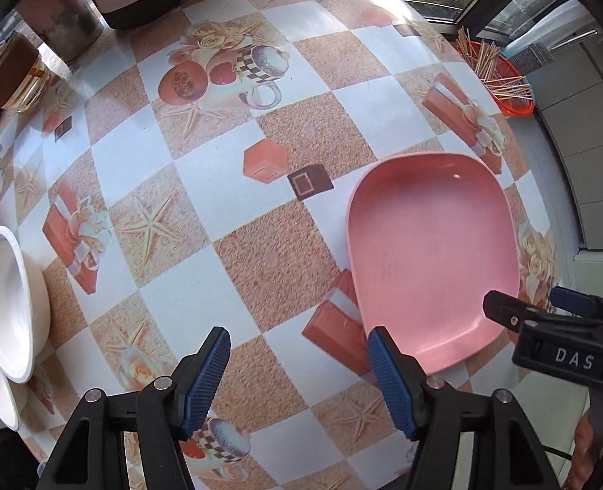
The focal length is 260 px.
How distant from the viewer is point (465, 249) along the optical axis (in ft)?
0.637

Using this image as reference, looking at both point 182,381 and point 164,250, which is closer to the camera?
point 182,381

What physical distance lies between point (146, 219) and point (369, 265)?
0.173 meters

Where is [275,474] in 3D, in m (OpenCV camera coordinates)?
(-0.024, 0.212, 0.169)

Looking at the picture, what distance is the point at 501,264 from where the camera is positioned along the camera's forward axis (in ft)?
0.629

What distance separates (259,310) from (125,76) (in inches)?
10.59

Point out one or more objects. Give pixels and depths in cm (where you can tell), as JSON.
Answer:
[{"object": "white bowls", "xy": [5, 303]}, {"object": "tablecloth", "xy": [238, 257], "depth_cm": 17.8}, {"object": "pink plate", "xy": [430, 257], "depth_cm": 19.1}]

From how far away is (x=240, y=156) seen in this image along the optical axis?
182 mm

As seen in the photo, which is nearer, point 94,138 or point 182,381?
point 182,381

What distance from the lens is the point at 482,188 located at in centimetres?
19.3

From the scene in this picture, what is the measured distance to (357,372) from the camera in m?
0.181

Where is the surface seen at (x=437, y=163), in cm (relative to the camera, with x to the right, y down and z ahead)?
(11.4, -7.1, 18.9)

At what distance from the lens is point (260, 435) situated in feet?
0.563

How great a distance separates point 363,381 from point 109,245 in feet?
0.768

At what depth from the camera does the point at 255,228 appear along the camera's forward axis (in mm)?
180

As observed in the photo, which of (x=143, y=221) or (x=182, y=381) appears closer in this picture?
(x=182, y=381)

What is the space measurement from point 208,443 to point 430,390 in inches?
8.06

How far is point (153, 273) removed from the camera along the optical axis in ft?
0.563
